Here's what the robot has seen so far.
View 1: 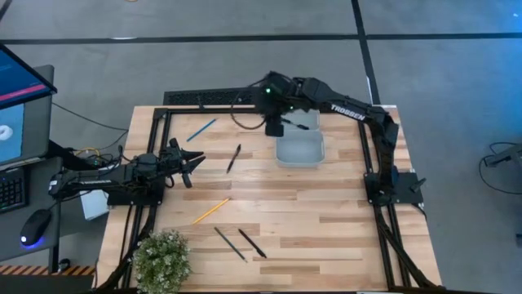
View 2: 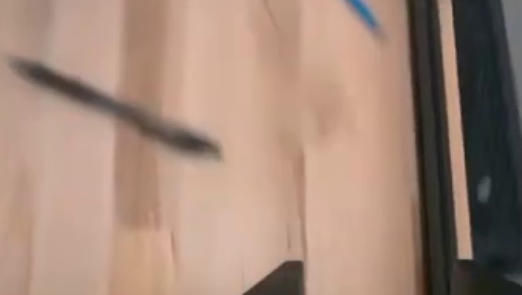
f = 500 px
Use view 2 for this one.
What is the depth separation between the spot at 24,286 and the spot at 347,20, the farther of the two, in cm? 9.9
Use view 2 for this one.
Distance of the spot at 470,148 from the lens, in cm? 72.6
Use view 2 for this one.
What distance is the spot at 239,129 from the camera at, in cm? 37.1
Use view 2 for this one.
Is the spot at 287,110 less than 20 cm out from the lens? no
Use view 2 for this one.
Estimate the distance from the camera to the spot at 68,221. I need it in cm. 33.2
